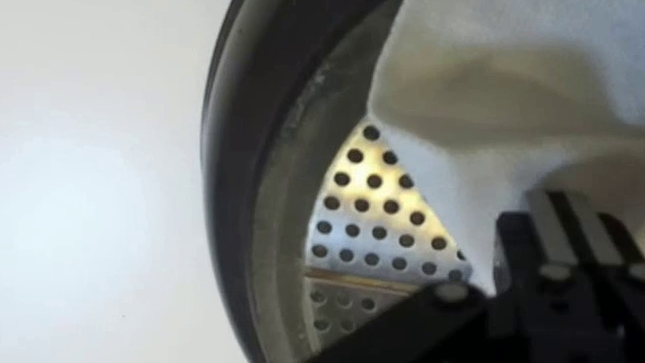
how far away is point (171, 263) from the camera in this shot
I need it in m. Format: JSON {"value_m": 0.325}
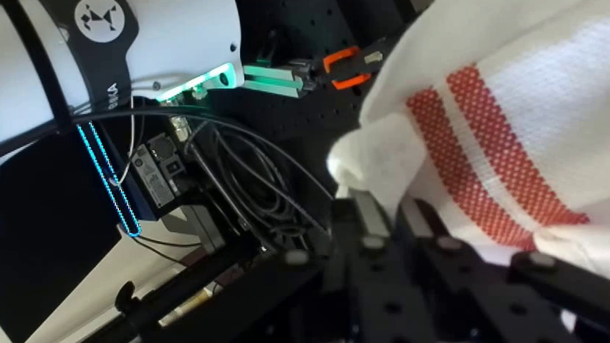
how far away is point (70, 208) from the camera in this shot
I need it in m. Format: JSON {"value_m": 0.858}
